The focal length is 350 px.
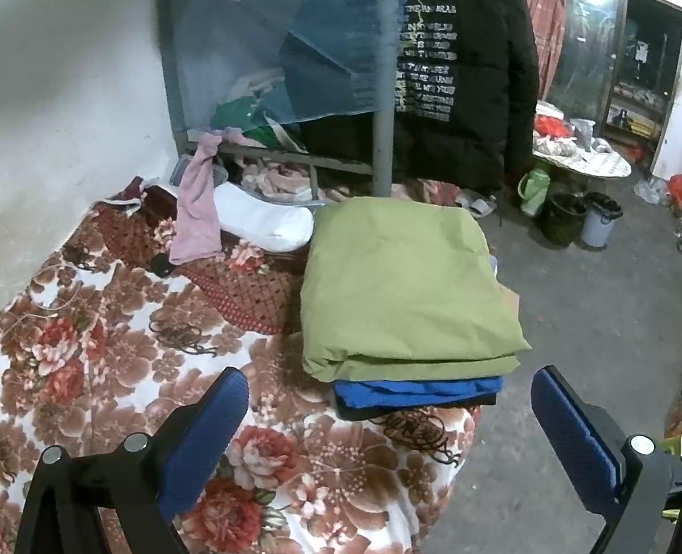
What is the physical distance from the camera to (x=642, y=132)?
2685 millimetres

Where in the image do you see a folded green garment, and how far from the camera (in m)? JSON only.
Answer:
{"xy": [399, 286], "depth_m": 0.506}

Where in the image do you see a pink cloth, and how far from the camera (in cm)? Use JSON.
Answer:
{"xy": [197, 206], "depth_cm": 101.8}

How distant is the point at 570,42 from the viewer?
221.5 cm

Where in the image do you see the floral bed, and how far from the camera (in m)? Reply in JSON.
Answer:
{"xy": [97, 354], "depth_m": 0.708}

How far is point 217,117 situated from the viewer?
3.511 feet

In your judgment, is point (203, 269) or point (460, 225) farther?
point (203, 269)

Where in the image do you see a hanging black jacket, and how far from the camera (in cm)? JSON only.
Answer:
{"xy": [462, 68], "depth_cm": 63.4}

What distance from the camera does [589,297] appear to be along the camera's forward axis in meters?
1.483

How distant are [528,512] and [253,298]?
3.426 feet

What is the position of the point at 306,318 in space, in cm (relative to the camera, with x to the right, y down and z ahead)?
(-4.8, 5.7, 48.0)

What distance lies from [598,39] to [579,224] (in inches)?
84.34

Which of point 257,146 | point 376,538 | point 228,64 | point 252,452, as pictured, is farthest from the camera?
point 257,146

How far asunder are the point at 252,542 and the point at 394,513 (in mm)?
227

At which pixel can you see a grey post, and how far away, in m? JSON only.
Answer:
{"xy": [383, 68], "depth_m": 0.663}

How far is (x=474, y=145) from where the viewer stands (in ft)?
2.361

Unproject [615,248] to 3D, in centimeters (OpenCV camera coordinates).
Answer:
(179.2, -18.8, 178.0)

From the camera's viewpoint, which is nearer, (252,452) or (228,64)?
(252,452)

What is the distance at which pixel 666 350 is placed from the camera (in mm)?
1154

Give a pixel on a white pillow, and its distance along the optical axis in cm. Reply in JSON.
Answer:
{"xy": [264, 223], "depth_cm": 95.2}

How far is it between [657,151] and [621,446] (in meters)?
4.005

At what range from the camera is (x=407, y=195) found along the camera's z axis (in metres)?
1.002

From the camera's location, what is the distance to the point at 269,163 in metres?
1.029
